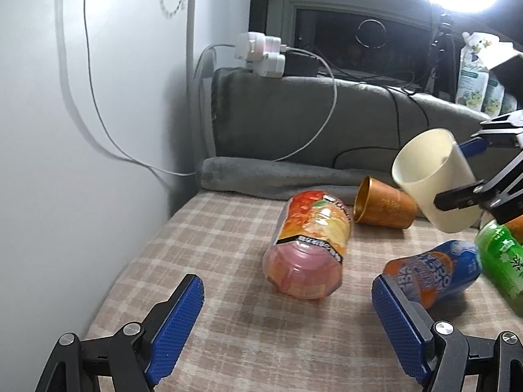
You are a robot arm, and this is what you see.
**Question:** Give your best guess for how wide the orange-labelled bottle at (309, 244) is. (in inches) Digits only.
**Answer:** 2.6

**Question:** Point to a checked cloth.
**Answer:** (251, 367)

